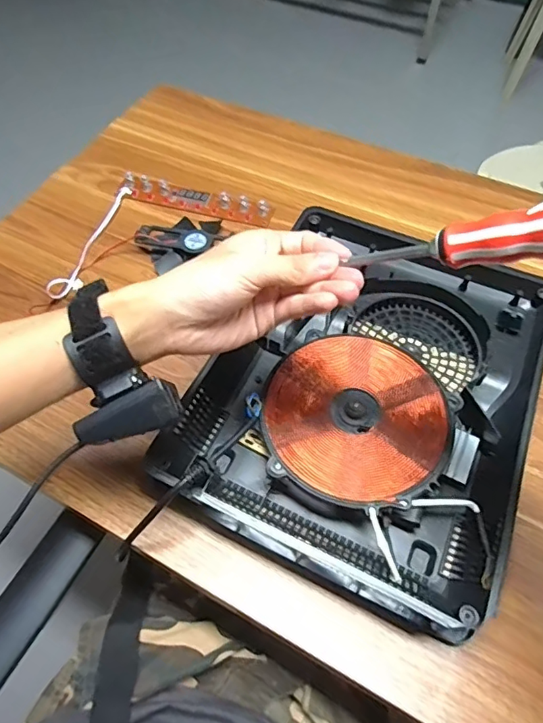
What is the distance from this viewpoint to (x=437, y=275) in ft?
1.797

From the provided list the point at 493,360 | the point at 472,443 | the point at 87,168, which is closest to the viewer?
the point at 472,443

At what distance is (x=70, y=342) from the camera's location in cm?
32.7

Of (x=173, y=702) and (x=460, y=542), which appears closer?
(x=460, y=542)

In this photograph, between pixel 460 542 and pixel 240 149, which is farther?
pixel 240 149

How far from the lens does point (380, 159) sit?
2.258 feet

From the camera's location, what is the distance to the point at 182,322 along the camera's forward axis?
33.8 cm

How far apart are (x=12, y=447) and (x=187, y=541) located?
0.626 ft

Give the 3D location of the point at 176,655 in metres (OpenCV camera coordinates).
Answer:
(-0.089, 0.273, 0.500)

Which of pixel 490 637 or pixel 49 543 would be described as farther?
pixel 49 543

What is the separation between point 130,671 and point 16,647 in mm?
108

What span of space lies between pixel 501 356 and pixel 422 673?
281 millimetres

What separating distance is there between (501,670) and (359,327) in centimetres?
30.3

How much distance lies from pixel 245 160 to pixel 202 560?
52.4 centimetres

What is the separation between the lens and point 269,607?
42.4cm

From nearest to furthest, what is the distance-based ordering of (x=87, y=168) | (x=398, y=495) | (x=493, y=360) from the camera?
(x=398, y=495) < (x=493, y=360) < (x=87, y=168)

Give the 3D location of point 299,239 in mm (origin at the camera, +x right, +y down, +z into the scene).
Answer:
(20, -87, 366)

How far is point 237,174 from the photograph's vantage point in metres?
0.705

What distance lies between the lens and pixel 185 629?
20.34 inches

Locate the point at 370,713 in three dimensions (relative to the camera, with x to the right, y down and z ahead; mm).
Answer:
(92, 328, 512)

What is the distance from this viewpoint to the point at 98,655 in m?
0.486

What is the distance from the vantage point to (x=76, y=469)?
0.484m

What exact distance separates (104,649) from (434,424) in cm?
35.9
